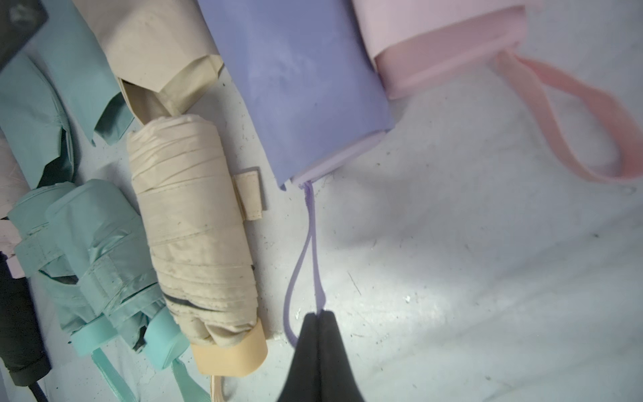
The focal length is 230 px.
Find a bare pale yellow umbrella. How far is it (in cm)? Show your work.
Pixel: (194, 243)
Endpoints: (178, 117), (245, 375)
Size in pixels = √((245 − 178)² + (375 − 117)²) = 267 px
Actual size ≈ 15.2 cm
Depth = focal length × actual size ÷ size in pixels = 230 × 15.2 ÷ 267 = 13.1 cm
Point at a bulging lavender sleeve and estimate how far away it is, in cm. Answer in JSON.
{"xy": [296, 79], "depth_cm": 9.8}
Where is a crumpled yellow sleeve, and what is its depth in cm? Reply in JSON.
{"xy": [157, 41], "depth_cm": 13.9}
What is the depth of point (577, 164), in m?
0.09
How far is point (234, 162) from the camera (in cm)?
16.3
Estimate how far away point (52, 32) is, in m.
0.19
